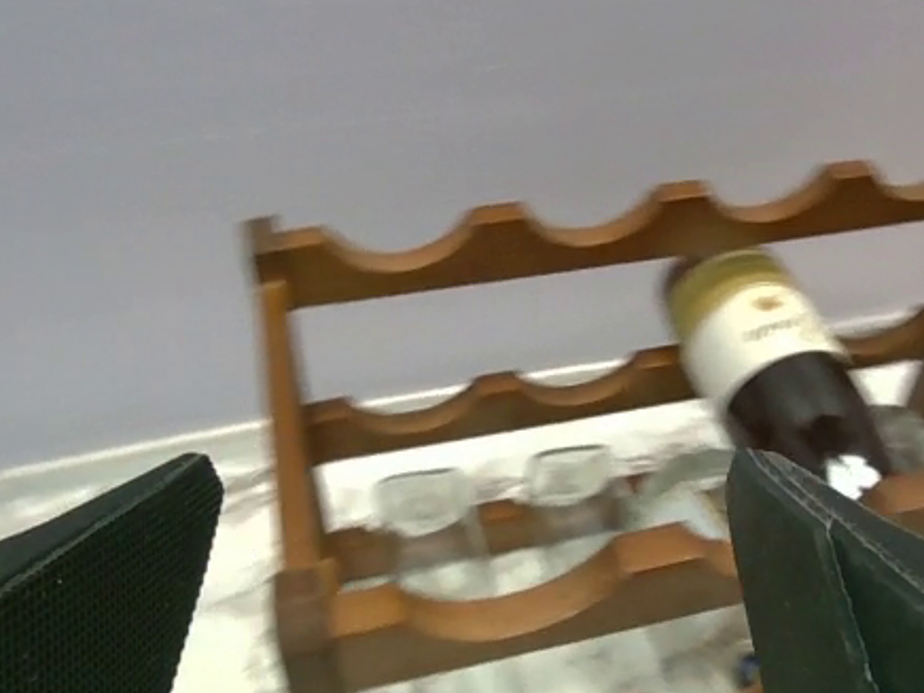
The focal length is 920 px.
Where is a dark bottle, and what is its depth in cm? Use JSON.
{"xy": [766, 361], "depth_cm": 46.8}
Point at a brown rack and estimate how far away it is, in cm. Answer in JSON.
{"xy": [365, 636], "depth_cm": 27.2}
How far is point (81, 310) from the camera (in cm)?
60.6
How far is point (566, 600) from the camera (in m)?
0.297
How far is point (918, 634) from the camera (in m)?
0.084
